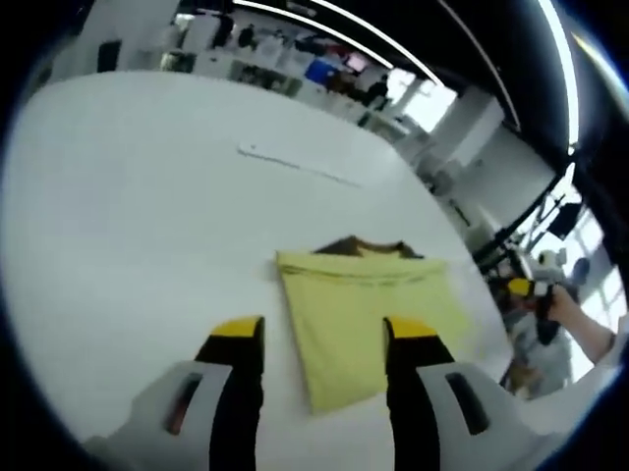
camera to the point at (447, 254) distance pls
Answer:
49.8 cm
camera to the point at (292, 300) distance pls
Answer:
20.8 cm
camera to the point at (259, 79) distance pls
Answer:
330.7 cm
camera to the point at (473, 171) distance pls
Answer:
375.5 cm
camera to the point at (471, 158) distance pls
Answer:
333.8 cm
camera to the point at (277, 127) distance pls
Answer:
51.0 cm
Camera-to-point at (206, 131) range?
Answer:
35.0 cm
